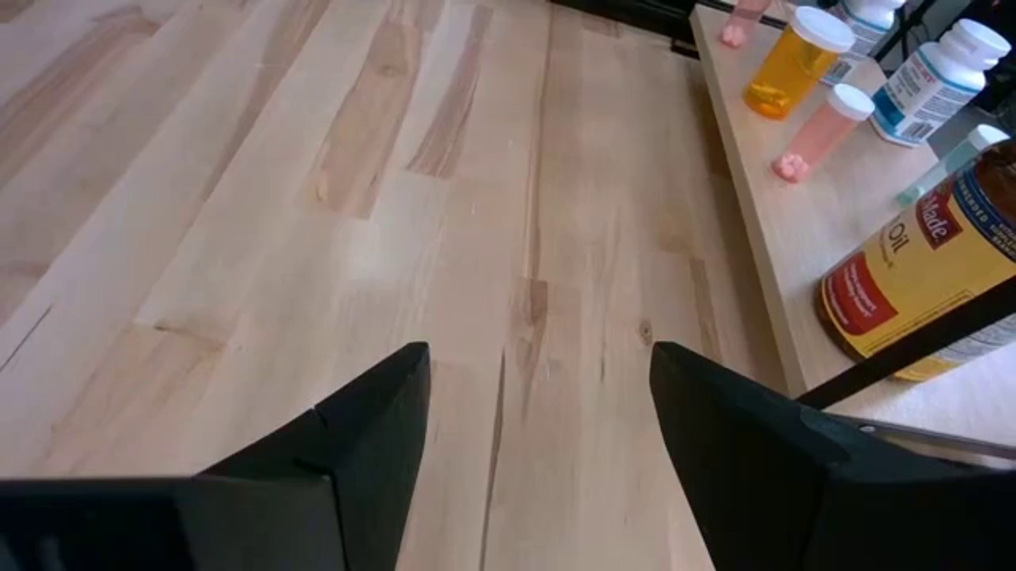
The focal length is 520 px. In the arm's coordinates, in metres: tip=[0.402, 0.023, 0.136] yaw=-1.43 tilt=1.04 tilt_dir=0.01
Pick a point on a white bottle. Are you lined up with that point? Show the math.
White bottle: pixel (937, 81)
Going straight down, the gripper lands at: (458, 530)
Gap right in the image ≈ 0.318 m
Gap up in the image ≈ 0.295 m
Image right, in the arm's axes = (cos(yaw), sin(yaw)) = (cos(-1.43), sin(-1.43)) = (0.140, -0.990)
Image up, in the arm's axes = (-sin(yaw), cos(yaw)) = (0.990, 0.140)
Move = gap right * image right + gap up * image up = 0.318 * (0.140, -0.990) + 0.295 * (0.990, 0.140) = (0.337, -0.274) m
Target = tip + move = (0.402, 0.023) + (0.337, -0.274) = (0.739, -0.251) m
Distance to move = sqrt(0.337^2 + (-0.274)^2) = 0.434 m
Lined up (within 0.02 m)? 0.434 >= 0.02, so no
